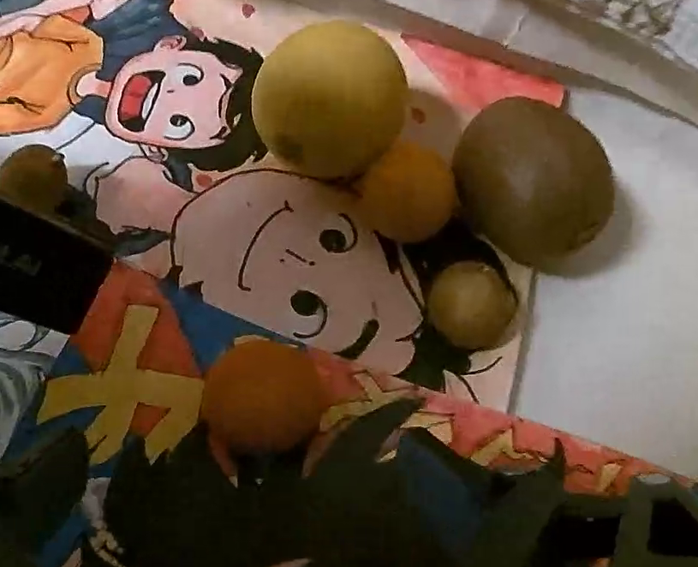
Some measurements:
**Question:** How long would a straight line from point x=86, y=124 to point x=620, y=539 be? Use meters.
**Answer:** approx 0.241m

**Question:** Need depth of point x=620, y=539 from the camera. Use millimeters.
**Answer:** Looks like 73mm.

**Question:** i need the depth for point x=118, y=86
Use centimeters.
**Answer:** Maybe 25.4cm.

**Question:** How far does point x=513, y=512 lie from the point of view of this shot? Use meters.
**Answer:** 0.084m from the camera.

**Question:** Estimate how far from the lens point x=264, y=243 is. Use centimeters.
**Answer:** That's 22.5cm.

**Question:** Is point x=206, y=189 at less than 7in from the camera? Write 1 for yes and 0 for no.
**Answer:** 0

